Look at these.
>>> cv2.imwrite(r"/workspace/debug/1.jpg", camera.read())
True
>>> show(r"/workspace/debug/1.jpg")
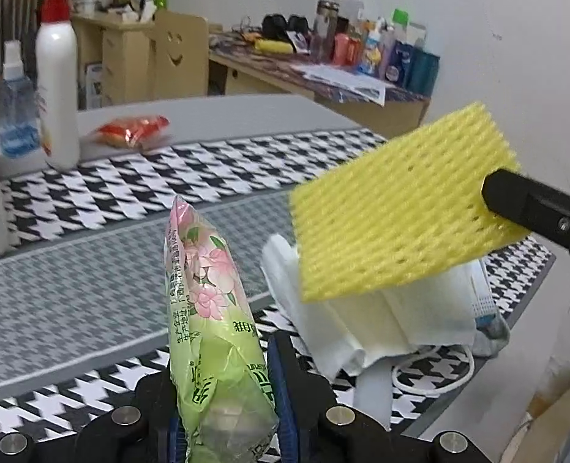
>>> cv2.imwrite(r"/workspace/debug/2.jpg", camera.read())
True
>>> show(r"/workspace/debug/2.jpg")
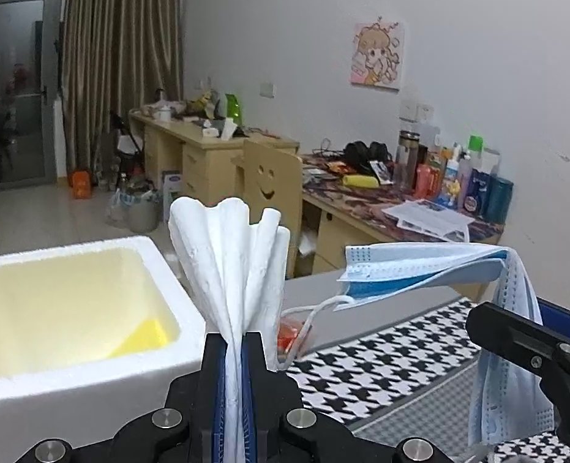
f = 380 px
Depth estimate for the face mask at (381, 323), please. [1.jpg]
0.198 m
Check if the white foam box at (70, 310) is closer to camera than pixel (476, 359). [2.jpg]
Yes
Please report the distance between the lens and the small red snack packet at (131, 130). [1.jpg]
0.378 m
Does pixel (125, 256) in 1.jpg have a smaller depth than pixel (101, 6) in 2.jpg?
Yes
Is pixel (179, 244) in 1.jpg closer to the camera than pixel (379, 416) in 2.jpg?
Yes
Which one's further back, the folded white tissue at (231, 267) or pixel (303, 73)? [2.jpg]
Pixel (303, 73)
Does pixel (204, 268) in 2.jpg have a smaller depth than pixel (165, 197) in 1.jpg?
Yes
